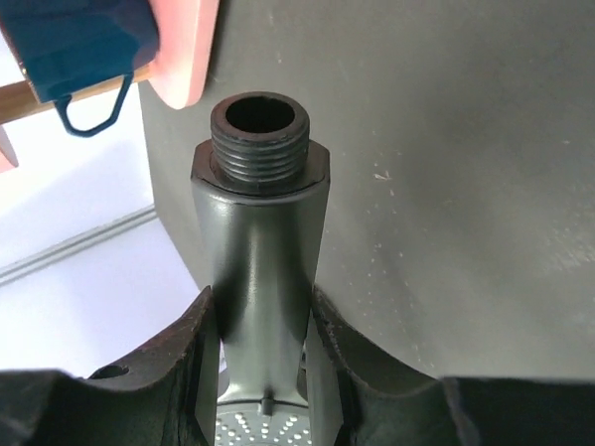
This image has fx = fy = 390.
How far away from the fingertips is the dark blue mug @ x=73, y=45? 10.5 inches
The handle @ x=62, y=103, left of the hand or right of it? left
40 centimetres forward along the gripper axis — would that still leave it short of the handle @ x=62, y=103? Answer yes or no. no
